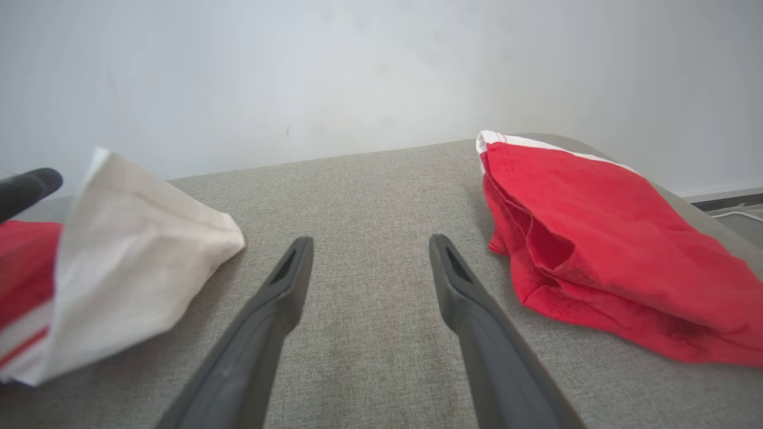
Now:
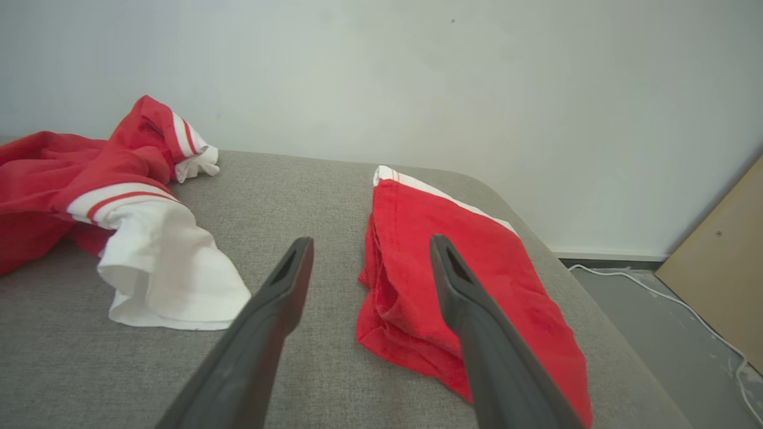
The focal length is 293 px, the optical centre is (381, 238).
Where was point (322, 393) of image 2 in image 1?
hidden
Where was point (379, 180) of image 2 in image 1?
[486, 145]
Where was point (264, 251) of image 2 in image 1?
[385, 238]
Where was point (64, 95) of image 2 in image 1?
[153, 144]
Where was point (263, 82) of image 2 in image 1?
[322, 90]
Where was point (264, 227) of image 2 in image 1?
[375, 217]
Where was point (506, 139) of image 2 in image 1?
[577, 87]
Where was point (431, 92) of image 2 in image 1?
[487, 56]
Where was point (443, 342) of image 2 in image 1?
[628, 288]
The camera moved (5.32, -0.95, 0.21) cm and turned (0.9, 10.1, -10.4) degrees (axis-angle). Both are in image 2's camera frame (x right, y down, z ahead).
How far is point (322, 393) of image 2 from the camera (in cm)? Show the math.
Match in image 1: hidden, so can't triangulate
Depth by eye ~ 16.2 cm
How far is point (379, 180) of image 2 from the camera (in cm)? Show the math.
Match in image 1: (486, 145)
Lens distortion: small
Corrected for the turn = (486, 145) rotated by (-0.9, -10.1, 10.4) degrees = (444, 169)
Disparity in x = 444 - 379 = 65 px
Pixels from centre = 444 - 381 = 63 px
Depth = (focal length * move right - pixels from centre * move ahead) / disparity = (293 * 5.32 - 63 * 0.21) / 65 = (1558.76 - 13.23) / 65 = 1545.53 / 65 = 23.8 cm
